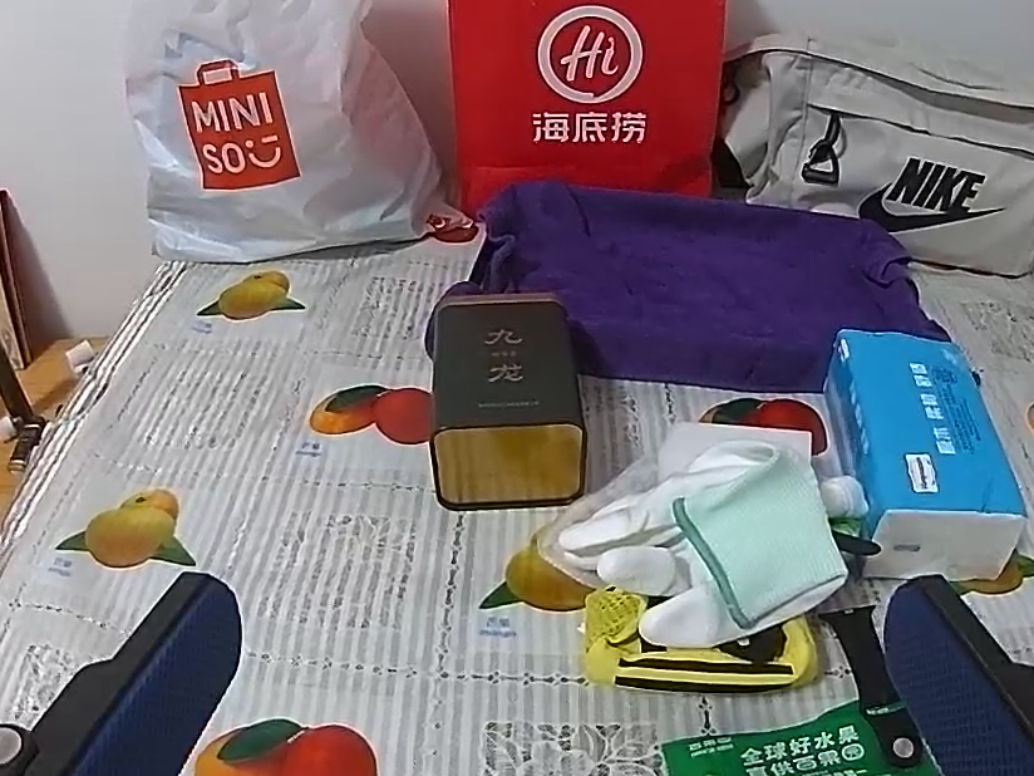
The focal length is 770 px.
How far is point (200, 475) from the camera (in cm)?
43.0
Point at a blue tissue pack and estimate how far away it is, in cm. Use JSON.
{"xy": [924, 450], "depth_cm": 38.1}
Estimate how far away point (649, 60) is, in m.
0.605
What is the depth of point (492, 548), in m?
0.402
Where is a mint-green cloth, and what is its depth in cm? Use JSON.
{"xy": [761, 538], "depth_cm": 32.5}
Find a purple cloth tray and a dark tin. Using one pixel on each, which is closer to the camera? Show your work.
Purple cloth tray: pixel (704, 280), depth ≈ 61.2 cm
Dark tin: pixel (506, 412), depth ≈ 39.5 cm
Comparison: 39.5 < 61.2
Answer: dark tin
